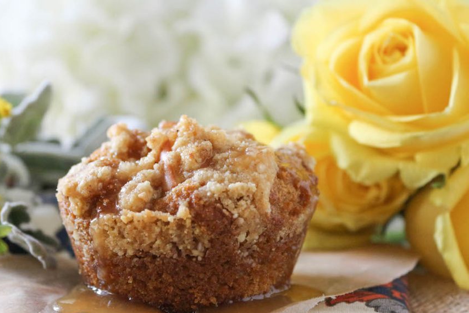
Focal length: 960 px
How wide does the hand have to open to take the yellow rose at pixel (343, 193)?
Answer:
around 0.046 m
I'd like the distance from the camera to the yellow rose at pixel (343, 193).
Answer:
around 0.334 m
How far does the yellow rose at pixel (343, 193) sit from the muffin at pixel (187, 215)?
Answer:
around 0.094 m
